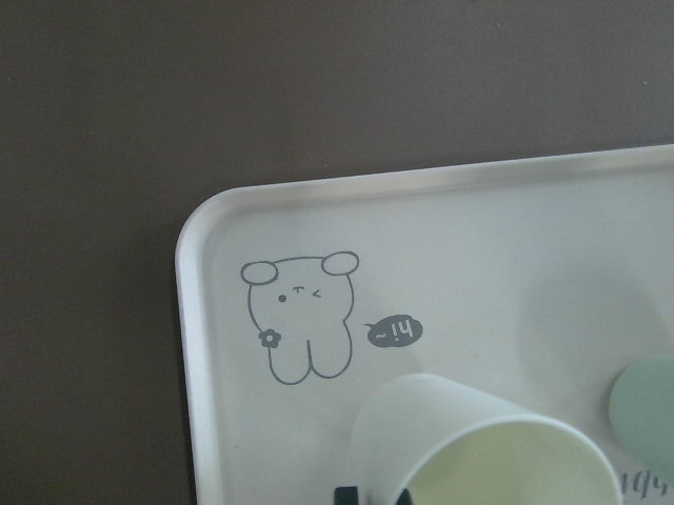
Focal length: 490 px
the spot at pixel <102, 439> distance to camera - 23.7 cm
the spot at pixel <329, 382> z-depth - 24.7 cm
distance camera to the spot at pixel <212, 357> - 24.3 cm
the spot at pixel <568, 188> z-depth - 26.4 cm
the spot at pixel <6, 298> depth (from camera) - 23.8 cm
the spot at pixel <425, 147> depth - 26.1 cm
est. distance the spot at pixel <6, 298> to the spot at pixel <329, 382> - 16.3 cm
